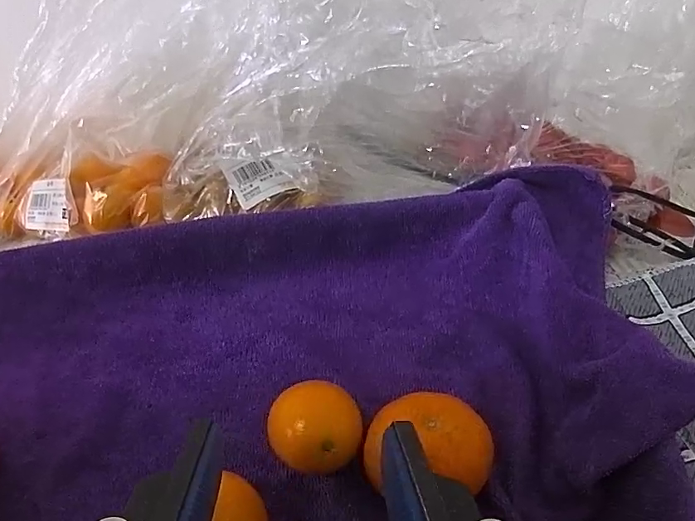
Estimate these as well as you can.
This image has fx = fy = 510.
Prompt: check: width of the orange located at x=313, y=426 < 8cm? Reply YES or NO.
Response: YES

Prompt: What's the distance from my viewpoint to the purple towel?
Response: The purple towel sits about 23.6cm away.

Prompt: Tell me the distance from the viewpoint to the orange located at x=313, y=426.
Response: I'd estimate 15.6cm.

